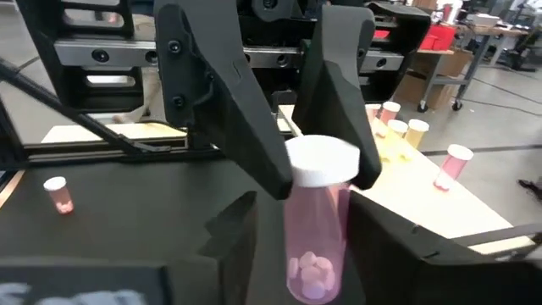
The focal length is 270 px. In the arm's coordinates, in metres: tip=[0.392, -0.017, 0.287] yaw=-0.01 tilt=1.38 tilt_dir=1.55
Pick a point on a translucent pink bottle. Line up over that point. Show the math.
Translucent pink bottle: pixel (318, 224)
Where the gripper would land: (298, 200)
Gap right in the picture ≈ 0.004 m
Gap up in the picture ≈ -0.016 m
Picture right, in the arm's axes = (cos(yaw), sin(yaw)) = (cos(-0.01), sin(-0.01)) = (1.000, -0.010)
Picture up, in the arm's axes = (-sin(yaw), cos(yaw)) = (0.010, 1.000)
Move = gap right × picture right + gap up × picture up = 0.004 × (1.000, -0.010) + (-0.016) × (0.010, 1.000) = (0.004, -0.016) m
Target = tip + move = (0.392, -0.017) + (0.004, -0.016) = (0.396, -0.033) m
Length of the move = √(0.004² + (-0.016)²) = 0.016 m
Lined up already (within 0.02 m)? 0.016 < 0.02, so yes
